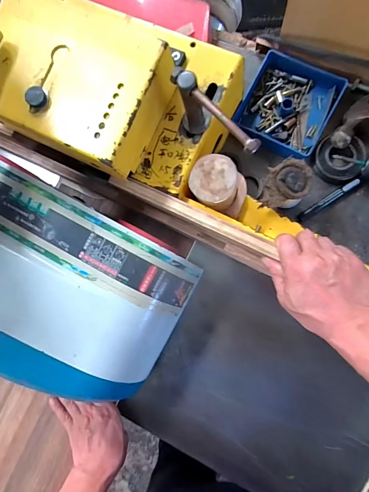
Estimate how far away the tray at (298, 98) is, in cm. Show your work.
Opposite edges: (310, 64), (266, 147)
Physical size across the view: about 15.5 cm
Apparent size = sqrt((310 - 266)^2 + (147 - 64)^2) = 94 px
Focal length: about 320 px
Depth = focal length * physical size / apparent size = 320 * 15.5 / 94 = 52.8 cm
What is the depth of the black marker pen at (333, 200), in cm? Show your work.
Opposite edges: (296, 220), (361, 179)
Physical size across the view: about 12.3 cm
Apparent size = sqrt((361 - 296)^2 + (220 - 179)^2) = 77 px
Depth = focal length * physical size / apparent size = 320 * 12.3 / 77 = 51.1 cm
